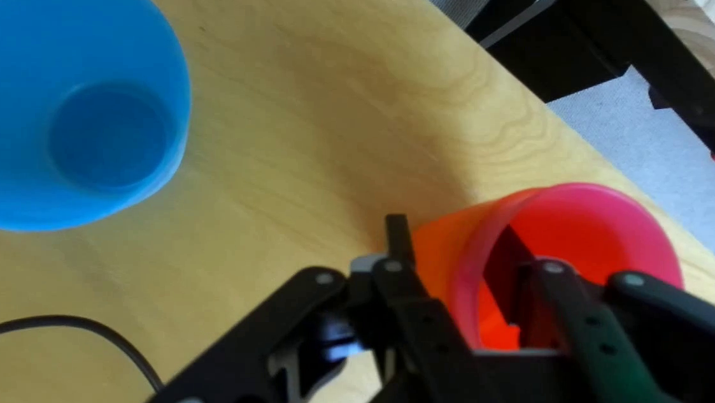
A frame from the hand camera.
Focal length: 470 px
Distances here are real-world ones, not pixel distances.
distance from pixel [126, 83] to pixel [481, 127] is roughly 17.4 cm
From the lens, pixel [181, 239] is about 20.9 cm away.
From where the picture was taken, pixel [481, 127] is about 25.0 cm away.
